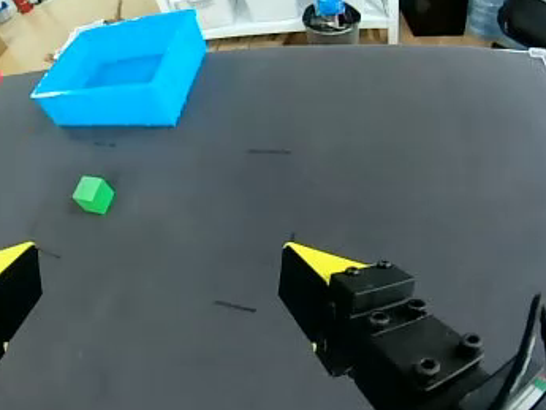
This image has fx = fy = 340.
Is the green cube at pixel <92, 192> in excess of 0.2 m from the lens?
yes
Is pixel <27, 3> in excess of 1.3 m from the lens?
yes
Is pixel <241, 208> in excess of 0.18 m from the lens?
yes
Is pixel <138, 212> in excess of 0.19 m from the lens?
yes
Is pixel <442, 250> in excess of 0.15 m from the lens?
yes
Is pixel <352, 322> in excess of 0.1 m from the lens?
no
